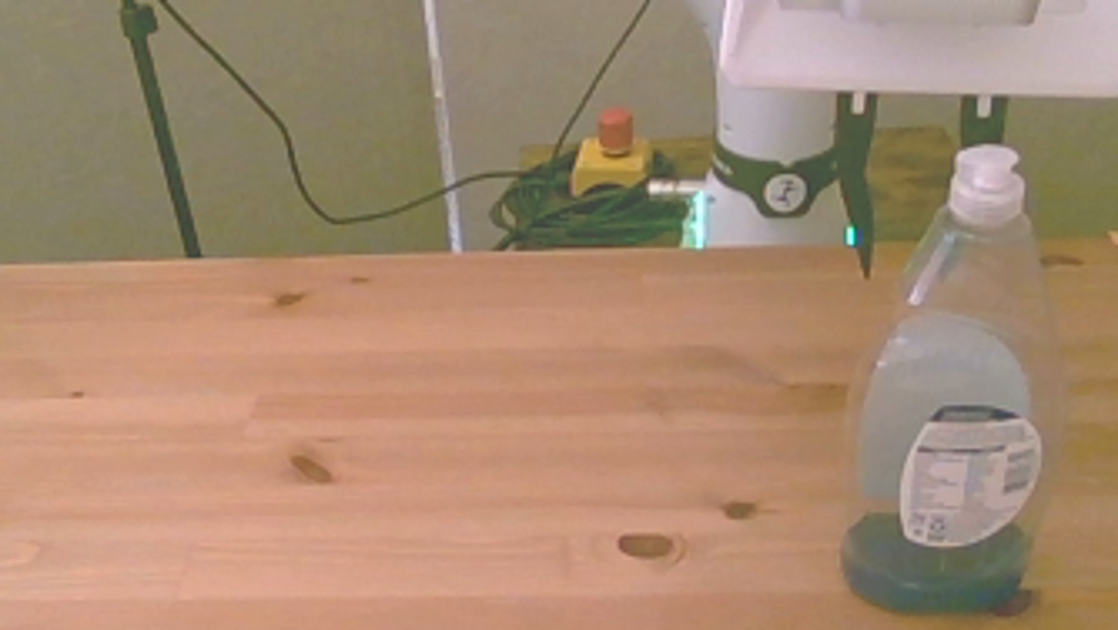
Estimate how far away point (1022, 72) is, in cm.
62.6
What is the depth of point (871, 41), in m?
0.63
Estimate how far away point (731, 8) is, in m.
0.63
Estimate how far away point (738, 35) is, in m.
0.64
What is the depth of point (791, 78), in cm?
64.6
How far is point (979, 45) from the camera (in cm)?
62.5
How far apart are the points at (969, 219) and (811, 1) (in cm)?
13.7
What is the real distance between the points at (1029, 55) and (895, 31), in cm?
6.4
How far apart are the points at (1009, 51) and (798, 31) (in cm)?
10.0
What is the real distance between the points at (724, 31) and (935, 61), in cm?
10.2
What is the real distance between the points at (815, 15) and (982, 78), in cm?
8.6
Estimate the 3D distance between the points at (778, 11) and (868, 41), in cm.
4.6
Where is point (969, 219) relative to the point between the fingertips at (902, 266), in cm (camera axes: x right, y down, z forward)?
2.7, -2.2, -2.7
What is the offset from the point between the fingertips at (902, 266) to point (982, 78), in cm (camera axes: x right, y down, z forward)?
2.3, -8.6, -6.2
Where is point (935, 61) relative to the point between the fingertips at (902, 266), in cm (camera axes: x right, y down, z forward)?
0.1, -9.4, -6.2
